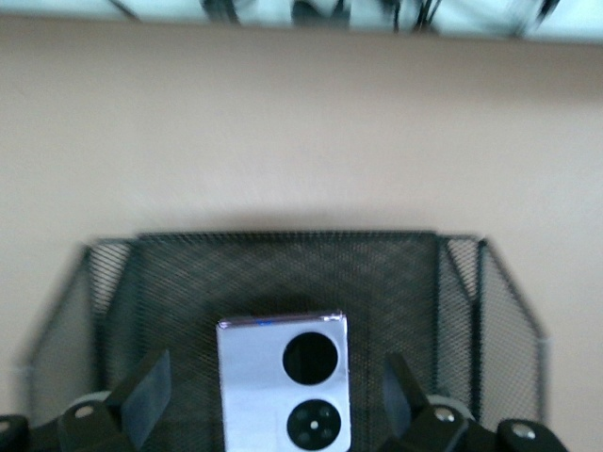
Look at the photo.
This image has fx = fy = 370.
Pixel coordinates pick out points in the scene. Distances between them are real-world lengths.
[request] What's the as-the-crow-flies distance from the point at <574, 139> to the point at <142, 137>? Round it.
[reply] approx. 37 cm
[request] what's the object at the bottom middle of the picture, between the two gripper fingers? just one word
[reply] phone
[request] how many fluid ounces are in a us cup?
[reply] 8 fluid ounces
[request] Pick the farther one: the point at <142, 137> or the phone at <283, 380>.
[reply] the point at <142, 137>
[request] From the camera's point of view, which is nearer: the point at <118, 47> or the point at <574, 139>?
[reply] the point at <118, 47>
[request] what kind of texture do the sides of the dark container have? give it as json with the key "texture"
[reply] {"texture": "mesh"}
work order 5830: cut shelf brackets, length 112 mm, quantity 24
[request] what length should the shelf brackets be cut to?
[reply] 112 mm
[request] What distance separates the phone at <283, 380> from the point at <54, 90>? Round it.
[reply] approx. 27 cm
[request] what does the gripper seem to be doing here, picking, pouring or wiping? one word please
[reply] picking
